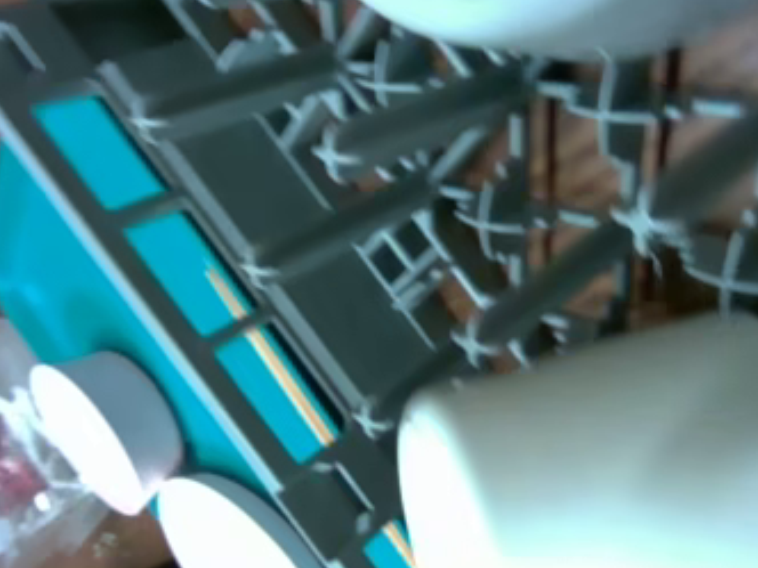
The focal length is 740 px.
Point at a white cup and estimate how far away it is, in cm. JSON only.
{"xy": [110, 427], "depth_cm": 46.0}
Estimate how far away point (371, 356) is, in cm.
27.4
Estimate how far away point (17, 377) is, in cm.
64.5
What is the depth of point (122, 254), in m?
0.241
